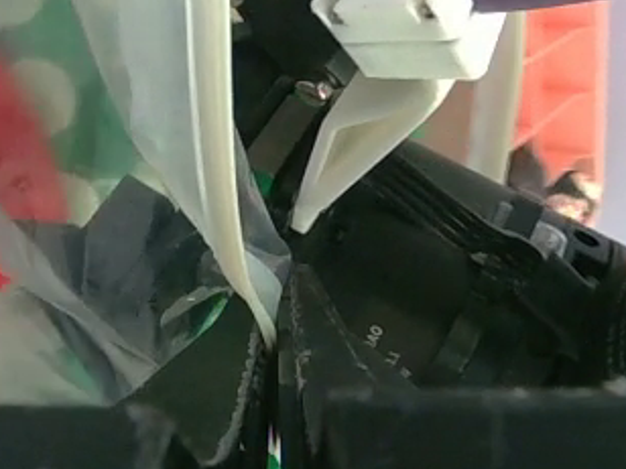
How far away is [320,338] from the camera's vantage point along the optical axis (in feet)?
0.342

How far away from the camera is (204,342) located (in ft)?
0.338

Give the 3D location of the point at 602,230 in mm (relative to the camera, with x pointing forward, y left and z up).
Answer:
(840, -302, 5)

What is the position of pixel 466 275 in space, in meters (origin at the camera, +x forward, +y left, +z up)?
(0.173, -0.033, -0.008)

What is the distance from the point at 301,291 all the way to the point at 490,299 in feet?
0.199

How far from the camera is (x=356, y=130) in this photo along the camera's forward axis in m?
0.148

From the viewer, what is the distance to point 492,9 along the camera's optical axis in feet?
0.383

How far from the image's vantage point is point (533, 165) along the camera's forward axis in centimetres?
61.4

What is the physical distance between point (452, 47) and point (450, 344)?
3.00 inches

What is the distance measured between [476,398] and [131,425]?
0.015 metres

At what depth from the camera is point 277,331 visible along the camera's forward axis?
110mm

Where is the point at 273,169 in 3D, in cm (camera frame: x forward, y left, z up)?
(16.0, 0.8, 1.3)

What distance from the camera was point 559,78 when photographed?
0.709 meters

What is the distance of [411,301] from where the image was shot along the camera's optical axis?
17.4cm

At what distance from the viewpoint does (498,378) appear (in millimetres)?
171
